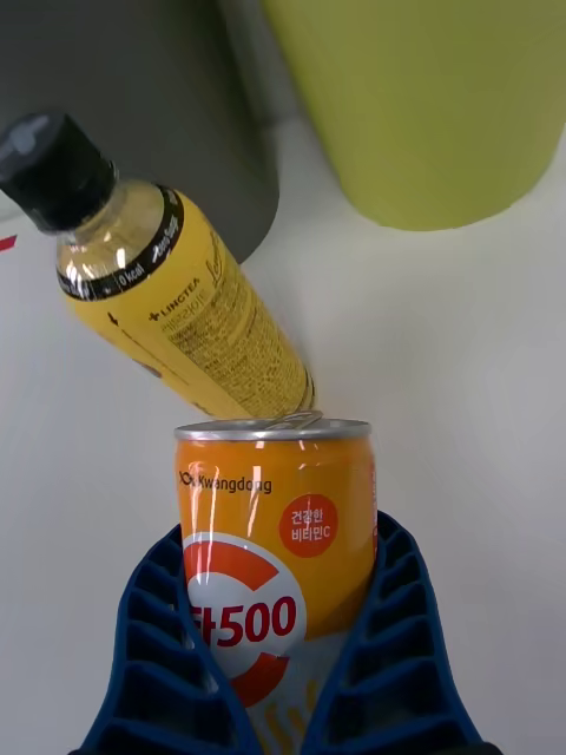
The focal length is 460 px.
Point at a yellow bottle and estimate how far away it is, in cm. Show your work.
Pixel: (153, 276)
Endpoints: (80, 319), (214, 230)
Size in the image = √((214 - 80)² + (319 - 230)²) = 161 px
Real size ≈ 5.9 cm
Distance = focal length · real size / size in the image = 460 · 5.9 / 161 = 16.9 cm
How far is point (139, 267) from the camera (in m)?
0.15
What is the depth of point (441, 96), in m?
0.23
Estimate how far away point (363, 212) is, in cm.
34.8
